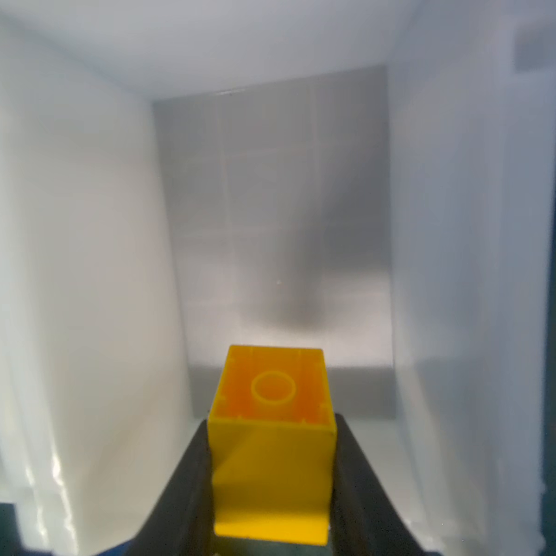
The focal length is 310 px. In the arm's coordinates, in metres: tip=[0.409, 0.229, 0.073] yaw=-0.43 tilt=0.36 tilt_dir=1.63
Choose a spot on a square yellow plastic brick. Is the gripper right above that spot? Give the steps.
Square yellow plastic brick: at (271, 462)
Where the gripper would land: (258, 438)
Offset right in the picture ≈ 0.006 m
Offset up in the picture ≈ 0.006 m, after correcting for the viewing angle (in raw pixels, the point is below the landing spot)
Picture right, in the arm's axes = (cos(yaw), sin(yaw)) = (cos(-0.43), sin(-0.43)) = (0.909, -0.417)
Picture up, in the arm's axes = (-sin(yaw), cos(yaw)) = (0.417, 0.909)
Move = offset right · picture right + offset up · picture up = 0.006 · (0.909, -0.417) + 0.006 · (0.417, 0.909) = (0.008, 0.003) m
Goal = tip + move = (0.409, 0.229) + (0.008, 0.003) = (0.417, 0.232) m
Length of the move = √(0.008² + 0.003²) = 0.009 m
Lined up (within 0.02 m)? 0.009 < 0.02, so yes
